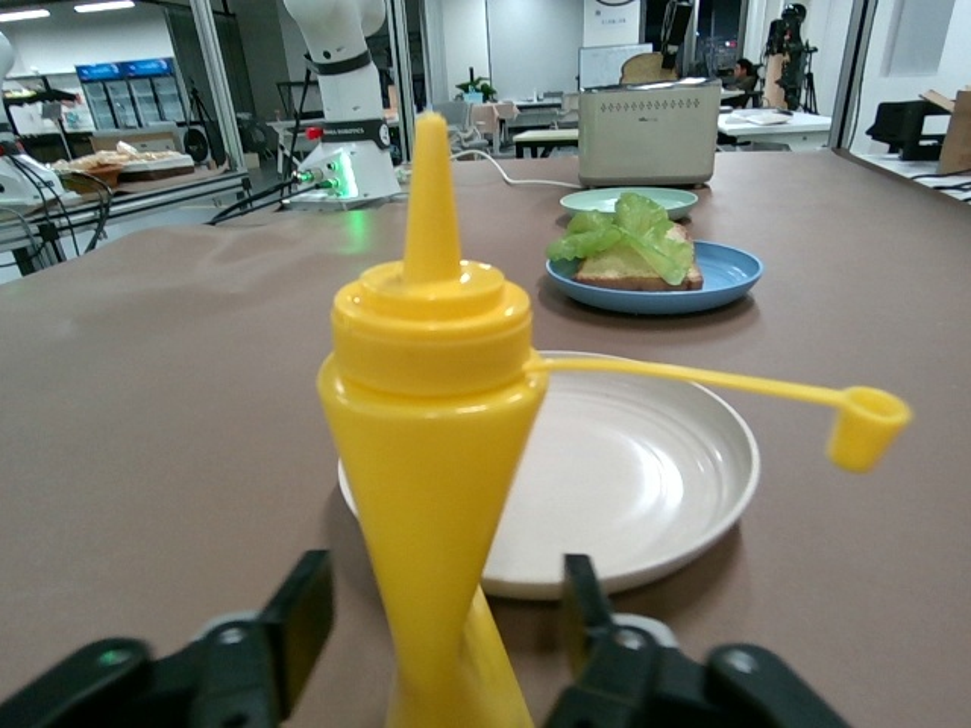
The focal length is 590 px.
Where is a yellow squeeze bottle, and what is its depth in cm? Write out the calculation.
Location: (430, 387)
Opposite edges: (328, 420), (533, 420)
Size in pixels = 533 - 328 = 205 px
True size: about 3.6 cm
Distance from the camera = focal length * true size / size in pixels = 590 * 3.6 / 205 = 10.4 cm
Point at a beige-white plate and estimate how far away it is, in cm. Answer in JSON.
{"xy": [639, 469], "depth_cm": 29.3}
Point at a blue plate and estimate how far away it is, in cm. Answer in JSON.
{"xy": [730, 269], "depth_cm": 56.4}
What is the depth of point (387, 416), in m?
0.094
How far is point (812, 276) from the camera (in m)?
0.571
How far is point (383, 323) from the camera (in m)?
0.092
